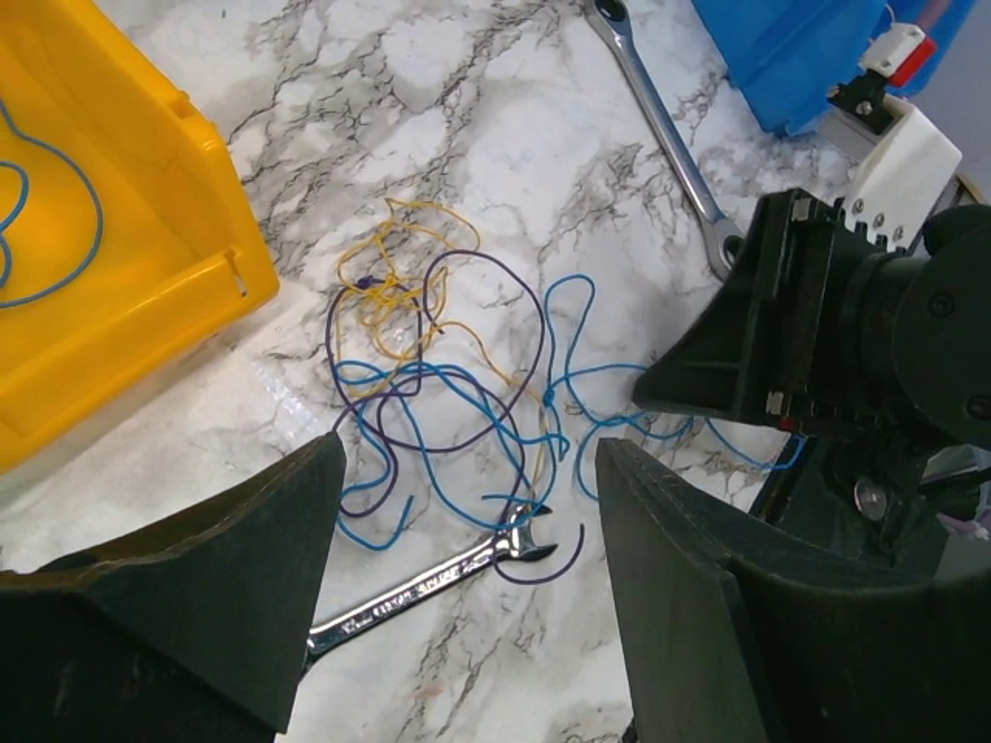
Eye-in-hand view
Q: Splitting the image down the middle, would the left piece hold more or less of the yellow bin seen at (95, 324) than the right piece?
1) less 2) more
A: 2)
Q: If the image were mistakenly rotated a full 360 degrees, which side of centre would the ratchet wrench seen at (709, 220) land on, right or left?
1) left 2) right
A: 2)
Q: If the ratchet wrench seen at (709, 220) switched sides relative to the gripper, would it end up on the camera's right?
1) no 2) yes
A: 1)
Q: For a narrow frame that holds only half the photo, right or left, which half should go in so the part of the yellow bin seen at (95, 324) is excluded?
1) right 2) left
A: 1)
